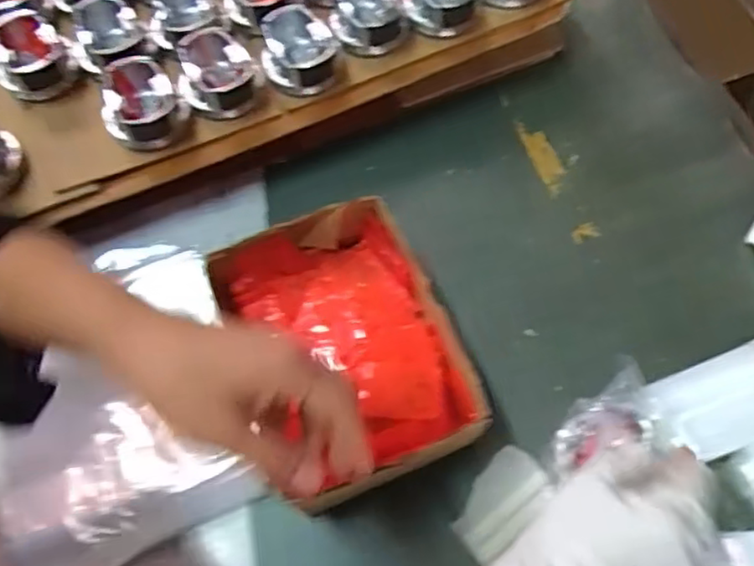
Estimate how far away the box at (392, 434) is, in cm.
52.3
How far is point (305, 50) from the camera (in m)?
0.580
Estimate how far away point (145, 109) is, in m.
0.558
